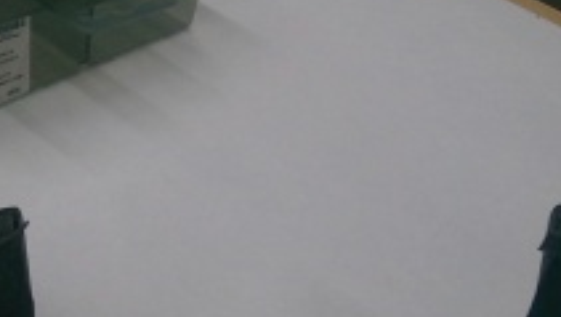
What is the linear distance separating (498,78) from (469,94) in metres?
0.033

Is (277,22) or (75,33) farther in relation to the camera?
(277,22)

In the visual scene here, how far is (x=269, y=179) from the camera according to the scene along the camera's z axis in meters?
0.201

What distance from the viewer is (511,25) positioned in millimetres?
373

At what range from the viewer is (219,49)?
255 mm

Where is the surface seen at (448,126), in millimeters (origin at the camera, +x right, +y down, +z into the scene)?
(73, -14, 262)

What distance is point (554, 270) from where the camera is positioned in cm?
9.1

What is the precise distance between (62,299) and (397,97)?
17.8 cm

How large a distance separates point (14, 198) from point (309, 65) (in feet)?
0.488

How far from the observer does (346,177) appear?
0.704 feet

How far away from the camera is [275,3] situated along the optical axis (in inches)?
11.89

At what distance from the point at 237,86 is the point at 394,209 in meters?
0.080

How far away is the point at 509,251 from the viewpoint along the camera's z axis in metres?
0.211

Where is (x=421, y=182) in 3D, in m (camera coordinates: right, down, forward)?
(0.053, 0.009, 0.226)

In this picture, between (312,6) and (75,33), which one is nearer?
(75,33)

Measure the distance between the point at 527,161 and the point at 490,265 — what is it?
77 mm

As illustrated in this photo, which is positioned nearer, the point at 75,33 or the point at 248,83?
the point at 75,33

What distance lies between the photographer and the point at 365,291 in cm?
17.6

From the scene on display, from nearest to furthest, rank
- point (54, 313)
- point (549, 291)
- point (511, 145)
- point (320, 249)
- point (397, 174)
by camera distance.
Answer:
1. point (549, 291)
2. point (54, 313)
3. point (320, 249)
4. point (397, 174)
5. point (511, 145)

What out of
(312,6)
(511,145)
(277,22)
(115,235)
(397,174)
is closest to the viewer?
(115,235)

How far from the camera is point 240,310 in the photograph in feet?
0.512

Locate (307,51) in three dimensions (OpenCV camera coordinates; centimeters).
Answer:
(1.2, -4.9, 27.6)

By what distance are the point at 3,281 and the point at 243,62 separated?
7.33 inches
